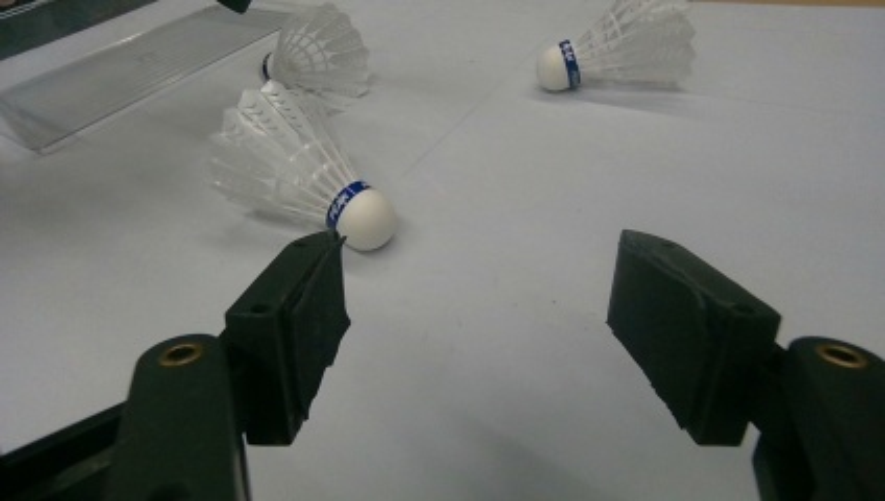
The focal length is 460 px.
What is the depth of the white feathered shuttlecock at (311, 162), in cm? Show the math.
Physical size ≈ 4.4 cm
Endpoints: (290, 216), (327, 123)
Size in the image = √((327 − 290)² + (216 − 123)²) = 100 px
Distance = focal length × physical size / size in the image = 460 × 4.4 / 100 = 20.2 cm
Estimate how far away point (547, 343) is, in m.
0.154
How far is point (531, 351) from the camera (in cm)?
15.3
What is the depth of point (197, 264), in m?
0.204
